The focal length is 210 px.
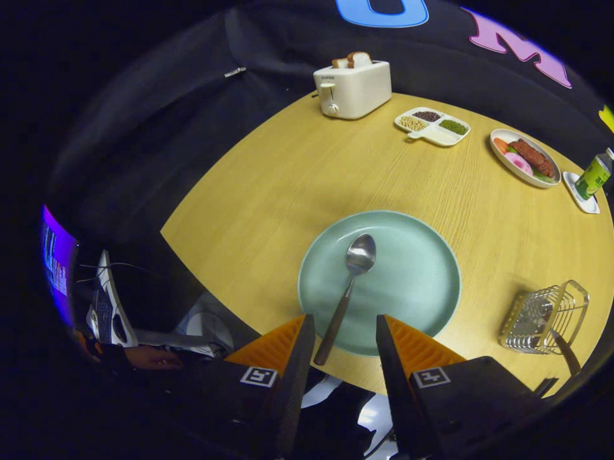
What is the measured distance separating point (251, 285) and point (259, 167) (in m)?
0.30

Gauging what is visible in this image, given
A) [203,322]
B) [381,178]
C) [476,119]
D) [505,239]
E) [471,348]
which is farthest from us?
[203,322]

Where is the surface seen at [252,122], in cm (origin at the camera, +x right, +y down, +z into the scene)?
(-29.2, -58.6, 86.3)

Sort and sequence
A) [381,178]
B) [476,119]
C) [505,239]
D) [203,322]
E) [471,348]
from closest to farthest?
[471,348]
[505,239]
[381,178]
[476,119]
[203,322]

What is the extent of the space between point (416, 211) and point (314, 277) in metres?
0.19

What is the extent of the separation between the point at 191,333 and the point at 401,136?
5.230 feet

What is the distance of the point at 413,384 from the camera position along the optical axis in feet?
0.17

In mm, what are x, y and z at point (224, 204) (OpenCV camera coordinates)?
(-179, -62, 422)

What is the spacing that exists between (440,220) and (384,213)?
9.3 cm

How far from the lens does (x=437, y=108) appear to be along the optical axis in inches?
16.94

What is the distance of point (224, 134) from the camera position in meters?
0.80

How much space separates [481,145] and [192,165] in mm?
998

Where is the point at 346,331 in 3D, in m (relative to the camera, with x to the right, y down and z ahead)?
(0.043, 0.144, 0.228)

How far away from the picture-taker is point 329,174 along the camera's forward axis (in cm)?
37.6

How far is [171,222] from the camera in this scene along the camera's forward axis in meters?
0.47

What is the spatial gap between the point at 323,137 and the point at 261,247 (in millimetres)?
327

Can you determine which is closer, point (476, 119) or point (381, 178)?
point (381, 178)

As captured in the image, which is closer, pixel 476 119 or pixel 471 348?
pixel 471 348

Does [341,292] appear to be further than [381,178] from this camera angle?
No

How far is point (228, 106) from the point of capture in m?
0.72

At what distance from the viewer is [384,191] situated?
321mm

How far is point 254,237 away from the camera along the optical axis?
0.35 m

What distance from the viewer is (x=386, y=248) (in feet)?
0.87
